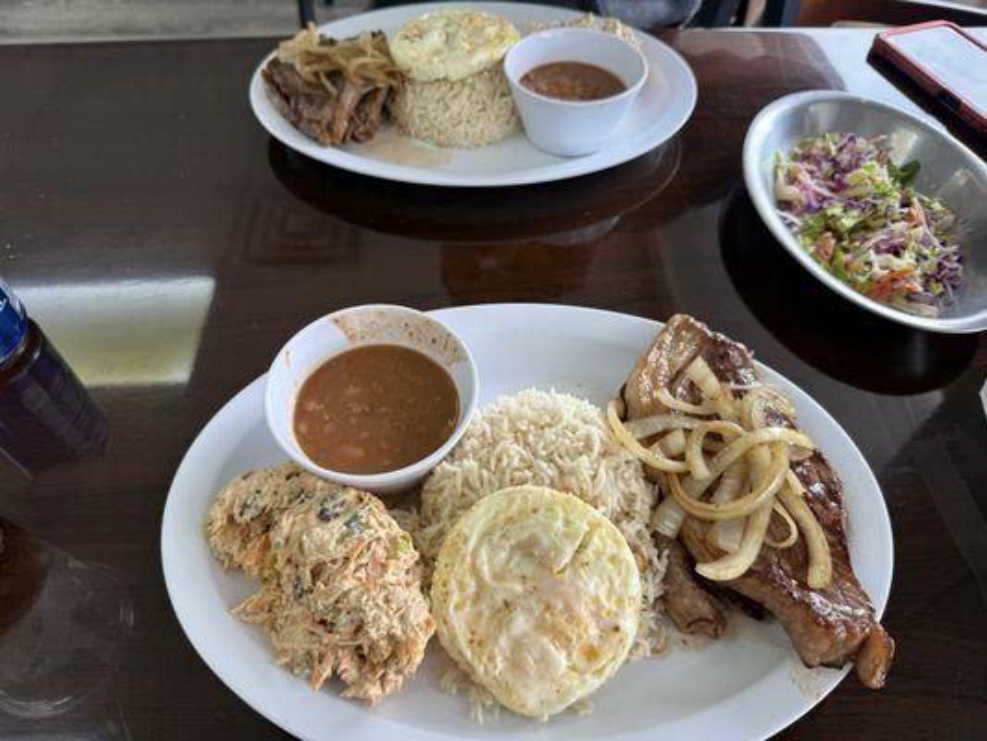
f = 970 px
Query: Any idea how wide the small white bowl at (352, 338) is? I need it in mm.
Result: 97 millimeters
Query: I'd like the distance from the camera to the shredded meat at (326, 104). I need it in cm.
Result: 61.0 centimeters
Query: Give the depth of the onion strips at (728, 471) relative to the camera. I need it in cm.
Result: 43.1 centimeters
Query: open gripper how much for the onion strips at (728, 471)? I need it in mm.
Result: 79 millimeters
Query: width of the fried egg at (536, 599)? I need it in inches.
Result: 3.6 inches
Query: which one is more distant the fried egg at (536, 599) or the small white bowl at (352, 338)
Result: the small white bowl
